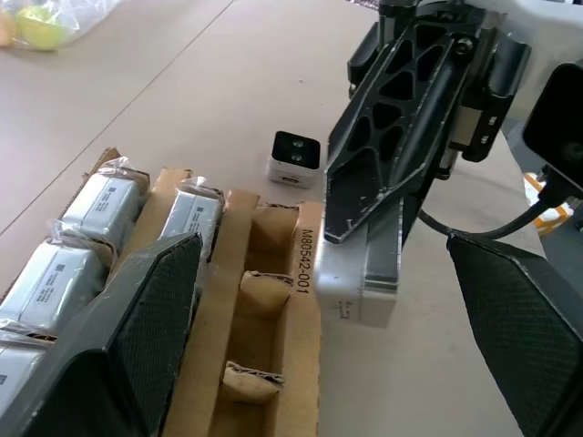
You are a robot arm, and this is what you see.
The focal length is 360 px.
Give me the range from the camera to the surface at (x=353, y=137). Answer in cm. 10.1 centimeters or so.
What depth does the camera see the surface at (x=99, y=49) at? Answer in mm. I'd estimate 316 millimeters.
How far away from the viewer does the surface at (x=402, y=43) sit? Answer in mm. That's 107 millimeters.
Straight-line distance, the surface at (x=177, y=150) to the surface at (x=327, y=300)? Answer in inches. My estimate is 8.2 inches.
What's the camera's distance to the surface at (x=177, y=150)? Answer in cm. Around 26.5 centimeters.
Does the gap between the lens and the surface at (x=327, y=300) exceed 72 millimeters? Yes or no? Yes
